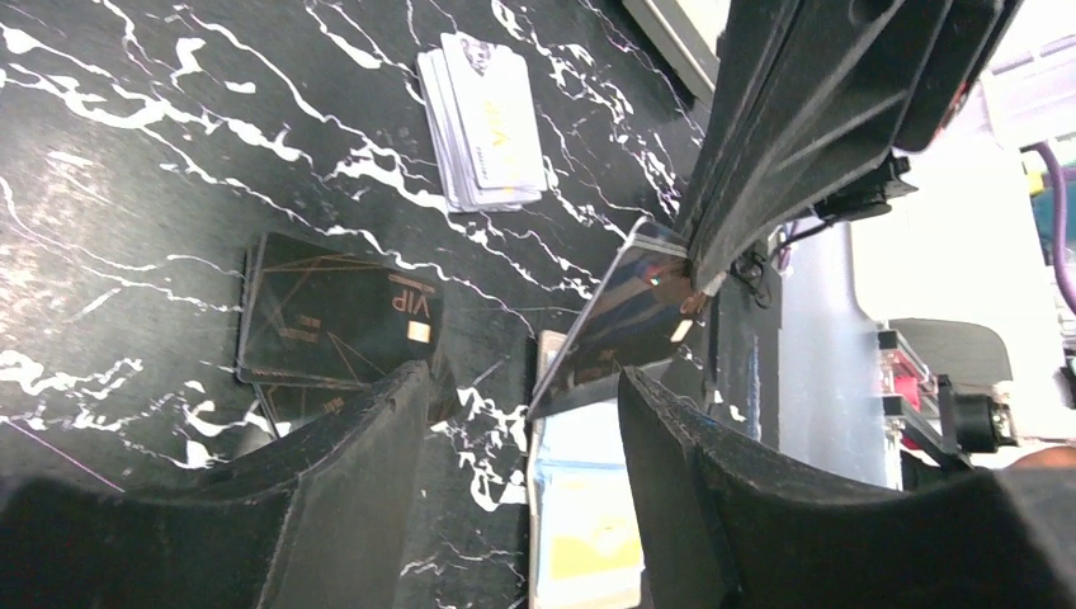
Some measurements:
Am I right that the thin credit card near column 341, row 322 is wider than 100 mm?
no
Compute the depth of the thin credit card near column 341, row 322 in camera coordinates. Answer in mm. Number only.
229
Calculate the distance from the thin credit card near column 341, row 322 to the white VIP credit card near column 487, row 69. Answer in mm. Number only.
173
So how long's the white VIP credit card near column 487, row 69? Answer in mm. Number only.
85
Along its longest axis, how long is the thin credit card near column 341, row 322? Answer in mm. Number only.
83
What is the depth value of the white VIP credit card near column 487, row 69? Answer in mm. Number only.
311
